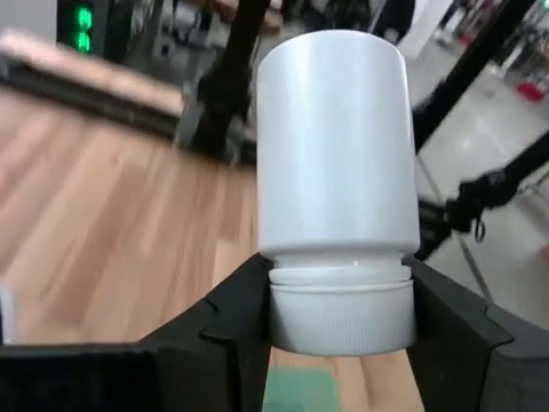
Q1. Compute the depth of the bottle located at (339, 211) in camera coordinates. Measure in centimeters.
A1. 8.6 centimeters

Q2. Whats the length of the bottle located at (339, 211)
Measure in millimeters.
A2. 77 millimeters

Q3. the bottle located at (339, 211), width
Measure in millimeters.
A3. 40 millimeters

